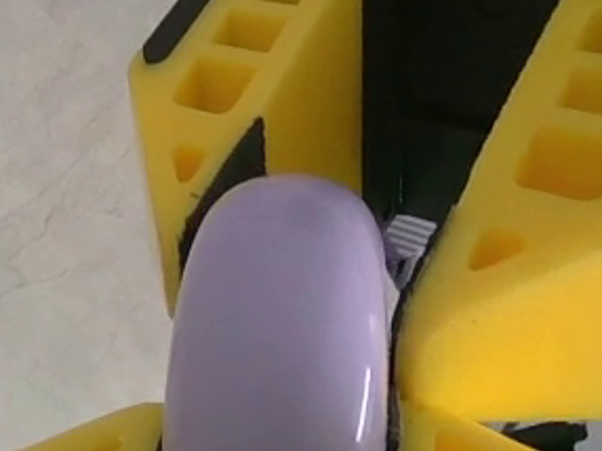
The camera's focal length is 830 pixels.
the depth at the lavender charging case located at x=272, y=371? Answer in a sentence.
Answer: The lavender charging case located at x=272, y=371 is at a depth of 7 cm.
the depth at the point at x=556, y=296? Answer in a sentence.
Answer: The point at x=556, y=296 is at a depth of 9 cm.
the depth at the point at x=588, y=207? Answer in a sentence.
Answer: The point at x=588, y=207 is at a depth of 9 cm.
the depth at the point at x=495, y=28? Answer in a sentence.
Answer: The point at x=495, y=28 is at a depth of 15 cm.
